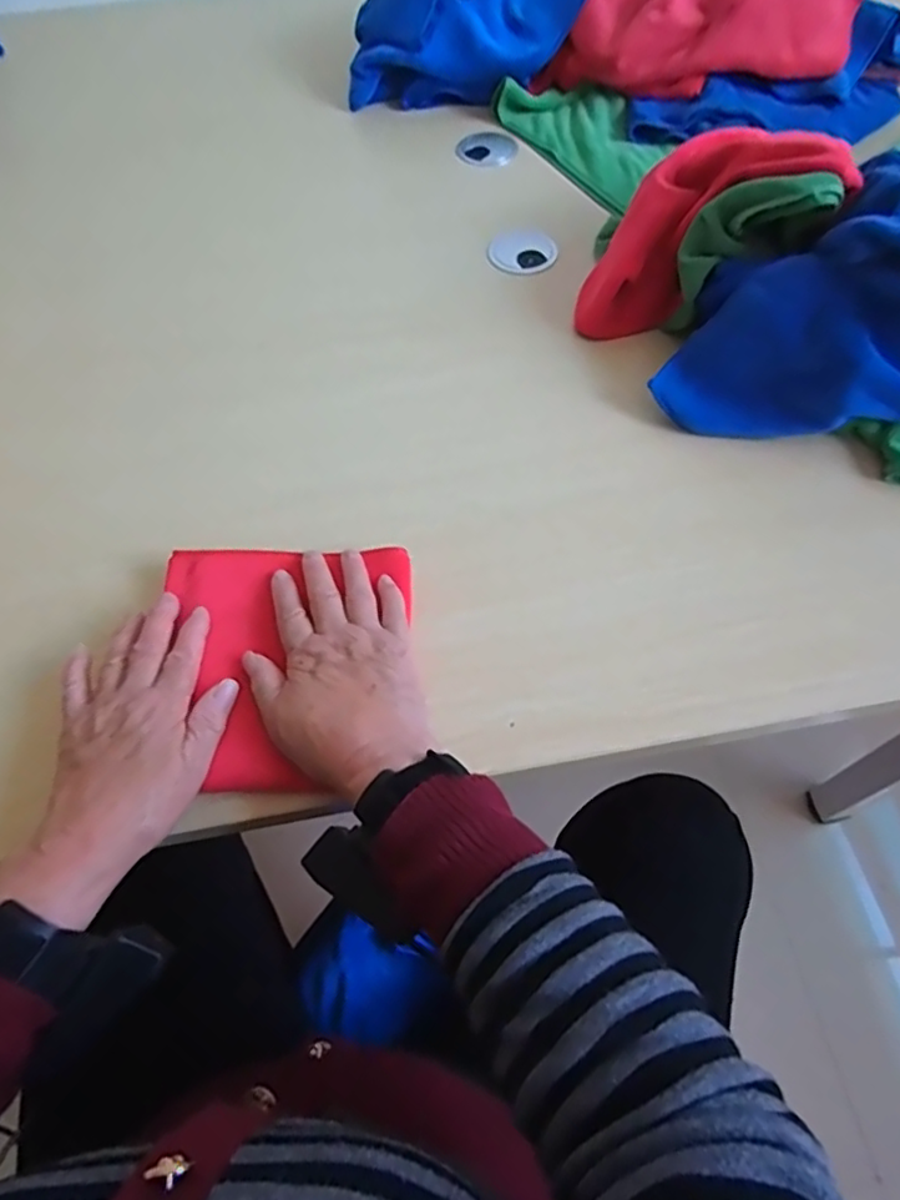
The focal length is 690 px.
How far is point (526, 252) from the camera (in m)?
0.683
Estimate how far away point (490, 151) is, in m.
0.782
